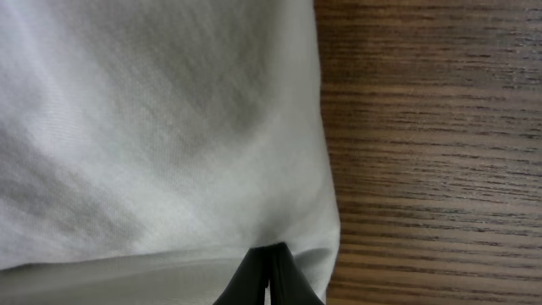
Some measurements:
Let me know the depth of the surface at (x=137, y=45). The depth is 7.2cm.
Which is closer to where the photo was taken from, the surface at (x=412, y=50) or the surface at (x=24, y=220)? The surface at (x=412, y=50) is the nearer one.
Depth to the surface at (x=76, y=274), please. 12.0cm from the camera.
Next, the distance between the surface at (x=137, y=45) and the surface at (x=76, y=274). Close to 10.7cm.
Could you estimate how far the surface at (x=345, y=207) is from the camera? Close to 9.0cm.
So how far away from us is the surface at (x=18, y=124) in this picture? 8.8cm or so.
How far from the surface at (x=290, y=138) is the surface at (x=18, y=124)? Close to 8.8cm.
